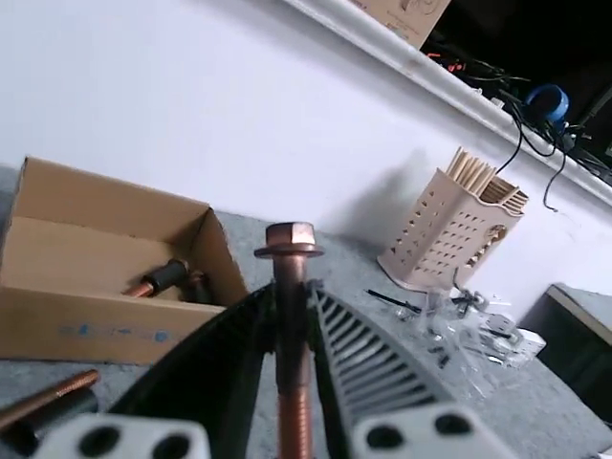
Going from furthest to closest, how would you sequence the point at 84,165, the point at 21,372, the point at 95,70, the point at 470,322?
the point at 470,322, the point at 84,165, the point at 95,70, the point at 21,372

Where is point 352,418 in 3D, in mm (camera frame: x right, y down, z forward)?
(8, 35, 79)

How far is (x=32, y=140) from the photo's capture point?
385mm

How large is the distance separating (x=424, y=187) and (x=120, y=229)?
45.8cm

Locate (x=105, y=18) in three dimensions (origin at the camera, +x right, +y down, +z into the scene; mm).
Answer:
(-166, -174, 356)

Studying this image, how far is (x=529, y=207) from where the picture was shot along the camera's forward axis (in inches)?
32.43

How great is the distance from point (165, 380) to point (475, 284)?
89.5 cm

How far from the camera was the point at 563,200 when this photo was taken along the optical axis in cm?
86.7

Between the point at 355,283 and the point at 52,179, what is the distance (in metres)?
0.342

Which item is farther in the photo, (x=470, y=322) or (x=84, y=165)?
(x=470, y=322)

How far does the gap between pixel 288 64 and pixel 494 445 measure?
1.439ft

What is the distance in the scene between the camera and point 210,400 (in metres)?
0.086

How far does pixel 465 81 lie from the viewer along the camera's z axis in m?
0.648

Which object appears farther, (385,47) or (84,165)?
(385,47)

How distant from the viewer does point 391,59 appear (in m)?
0.492

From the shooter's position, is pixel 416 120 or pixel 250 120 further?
pixel 416 120

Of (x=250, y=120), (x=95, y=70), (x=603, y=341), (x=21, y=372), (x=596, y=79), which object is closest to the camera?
(x=21, y=372)

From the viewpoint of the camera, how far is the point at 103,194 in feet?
1.143

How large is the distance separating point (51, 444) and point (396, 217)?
643mm

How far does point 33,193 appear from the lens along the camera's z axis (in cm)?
32.6

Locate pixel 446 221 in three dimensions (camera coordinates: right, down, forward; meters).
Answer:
(0.179, -0.010, 0.554)

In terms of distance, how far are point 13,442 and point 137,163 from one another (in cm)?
29.5

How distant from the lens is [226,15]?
1.303ft
